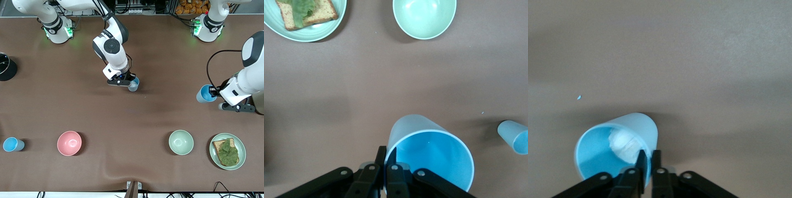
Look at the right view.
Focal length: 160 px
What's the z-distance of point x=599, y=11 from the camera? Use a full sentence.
The z-distance from the camera to point x=599, y=11 is 208 millimeters.

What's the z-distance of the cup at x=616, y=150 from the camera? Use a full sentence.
The z-distance from the camera to the cup at x=616, y=150 is 202 millimeters.

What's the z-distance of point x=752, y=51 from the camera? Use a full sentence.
The z-distance from the camera to point x=752, y=51 is 195 millimeters.

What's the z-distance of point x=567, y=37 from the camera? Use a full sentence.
The z-distance from the camera to point x=567, y=37 is 217 millimeters.

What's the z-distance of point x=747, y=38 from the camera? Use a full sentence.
The z-distance from the camera to point x=747, y=38 is 194 millimeters.

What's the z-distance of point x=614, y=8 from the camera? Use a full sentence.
The z-distance from the camera to point x=614, y=8 is 206 millimeters.

